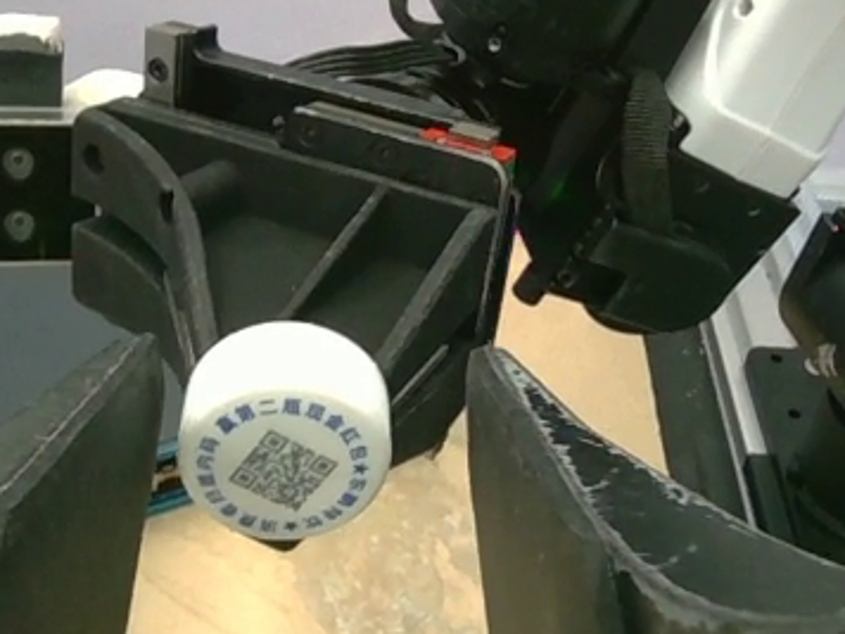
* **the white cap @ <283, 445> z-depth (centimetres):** 14.0
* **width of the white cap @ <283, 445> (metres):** 0.029
